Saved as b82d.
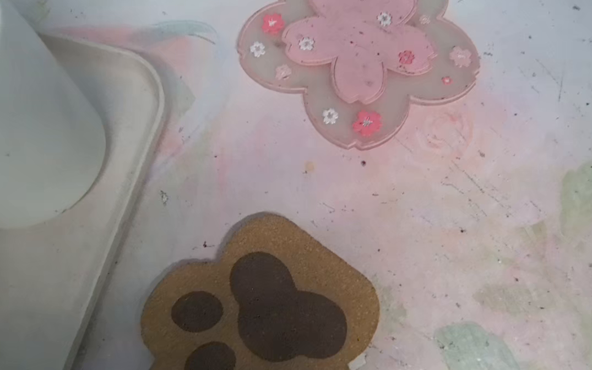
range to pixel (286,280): 7.6 in
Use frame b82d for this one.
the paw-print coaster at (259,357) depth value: 7.1 in
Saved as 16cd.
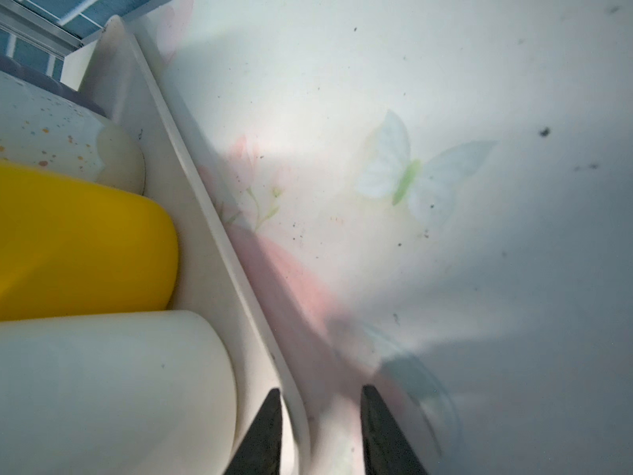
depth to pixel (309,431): 4.2 in
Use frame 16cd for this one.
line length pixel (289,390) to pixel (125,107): 9.6 in
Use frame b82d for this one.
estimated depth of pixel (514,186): 8.4 in
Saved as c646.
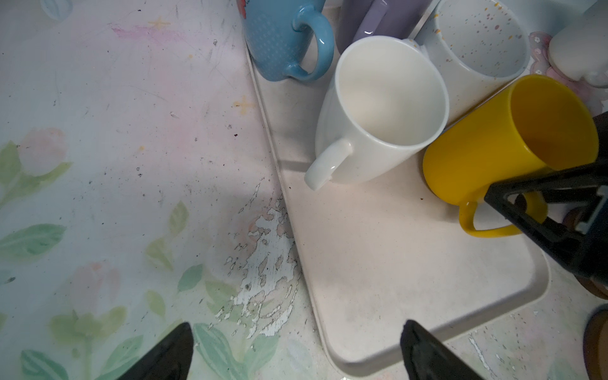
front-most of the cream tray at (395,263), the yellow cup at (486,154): the yellow cup
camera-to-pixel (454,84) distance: 7.1 in
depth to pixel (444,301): 8.7 in
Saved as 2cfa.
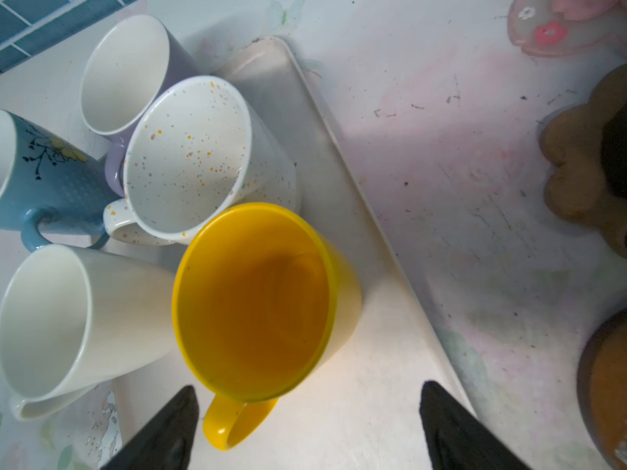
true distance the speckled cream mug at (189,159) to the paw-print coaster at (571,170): 10.1 in
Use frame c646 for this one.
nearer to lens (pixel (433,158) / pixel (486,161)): pixel (486,161)
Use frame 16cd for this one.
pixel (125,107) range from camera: 8.7 in
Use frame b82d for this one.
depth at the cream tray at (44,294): 7.7 in
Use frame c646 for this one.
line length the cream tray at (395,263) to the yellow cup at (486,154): 4.7 in
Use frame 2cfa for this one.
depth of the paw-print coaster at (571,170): 7.0 in
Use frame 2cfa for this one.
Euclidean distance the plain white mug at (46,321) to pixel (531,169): 13.2 in
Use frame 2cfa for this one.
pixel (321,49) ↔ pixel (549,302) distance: 10.3 in
